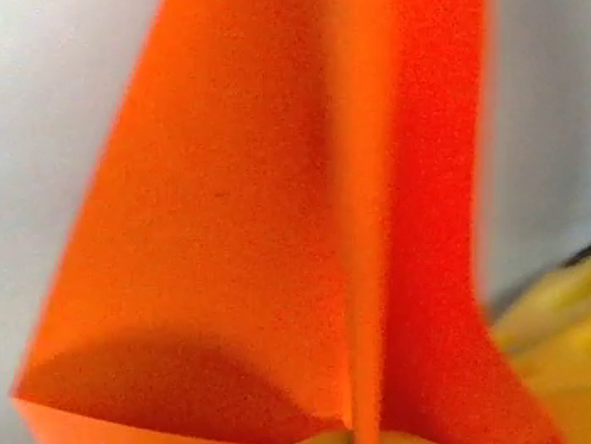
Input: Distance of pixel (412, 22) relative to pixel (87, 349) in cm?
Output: 7.5 centimeters
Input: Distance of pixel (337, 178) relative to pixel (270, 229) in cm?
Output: 1.4 centimeters
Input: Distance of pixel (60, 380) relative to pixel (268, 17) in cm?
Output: 5.9 centimeters
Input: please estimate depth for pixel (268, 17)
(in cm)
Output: 10.0 centimeters
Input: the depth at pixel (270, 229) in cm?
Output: 10.3 centimeters
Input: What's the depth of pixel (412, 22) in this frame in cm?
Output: 11.5 centimeters
